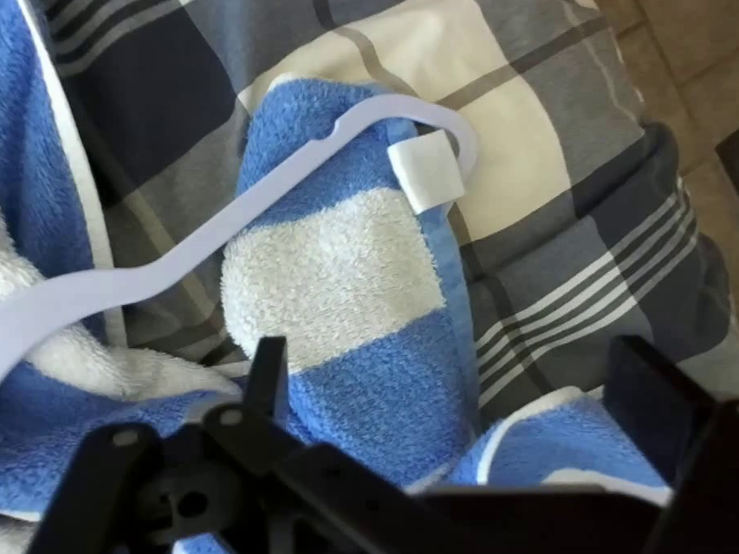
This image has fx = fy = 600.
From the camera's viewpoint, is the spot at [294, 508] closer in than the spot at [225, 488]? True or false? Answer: true
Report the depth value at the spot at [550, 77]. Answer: 35.9 cm
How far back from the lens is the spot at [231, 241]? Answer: 26.1 cm
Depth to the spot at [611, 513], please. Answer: 9.3 cm
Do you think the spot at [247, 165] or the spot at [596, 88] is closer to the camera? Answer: the spot at [247, 165]
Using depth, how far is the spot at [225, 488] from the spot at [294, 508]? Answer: 2.9 cm
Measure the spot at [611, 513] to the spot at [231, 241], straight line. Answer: 20.1 cm
